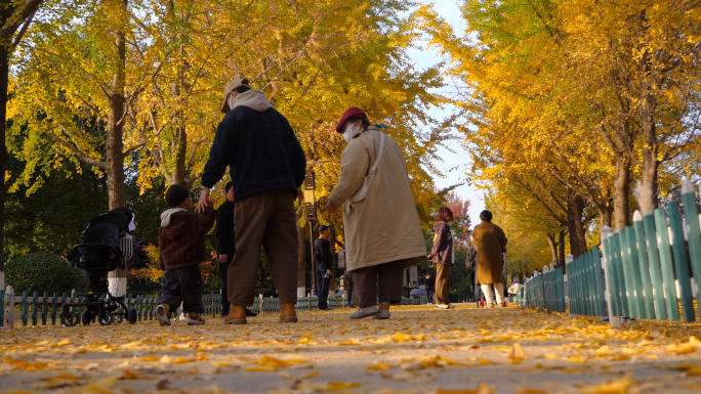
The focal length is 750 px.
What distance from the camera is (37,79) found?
433 inches

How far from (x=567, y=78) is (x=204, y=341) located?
1177 cm

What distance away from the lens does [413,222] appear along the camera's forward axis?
25.4ft

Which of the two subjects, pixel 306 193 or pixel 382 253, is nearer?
pixel 382 253

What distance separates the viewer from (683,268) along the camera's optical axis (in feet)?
16.0

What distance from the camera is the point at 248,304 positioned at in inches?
285

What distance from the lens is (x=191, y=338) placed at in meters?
5.37

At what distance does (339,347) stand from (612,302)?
3183mm

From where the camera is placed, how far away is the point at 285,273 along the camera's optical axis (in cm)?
715

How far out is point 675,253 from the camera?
16.1ft

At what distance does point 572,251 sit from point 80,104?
1888 centimetres

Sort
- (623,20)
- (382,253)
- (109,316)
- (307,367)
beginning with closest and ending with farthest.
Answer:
1. (307,367)
2. (382,253)
3. (109,316)
4. (623,20)

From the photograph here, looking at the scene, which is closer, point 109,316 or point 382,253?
point 382,253

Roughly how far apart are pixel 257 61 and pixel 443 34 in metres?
6.37

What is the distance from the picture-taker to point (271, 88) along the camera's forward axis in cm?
1652

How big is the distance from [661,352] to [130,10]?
9.83m

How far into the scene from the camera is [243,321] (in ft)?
24.2

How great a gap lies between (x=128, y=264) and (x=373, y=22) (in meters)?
12.1

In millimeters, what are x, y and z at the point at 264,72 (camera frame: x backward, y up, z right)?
(-14969, 2495, -1708)

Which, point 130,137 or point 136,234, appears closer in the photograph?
point 130,137

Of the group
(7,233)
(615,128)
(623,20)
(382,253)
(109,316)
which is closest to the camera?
(382,253)

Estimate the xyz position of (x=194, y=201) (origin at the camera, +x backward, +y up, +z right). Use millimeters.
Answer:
(-43062, -235, -8972)

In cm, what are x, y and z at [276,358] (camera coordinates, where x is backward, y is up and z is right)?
(-357, -77, -35)
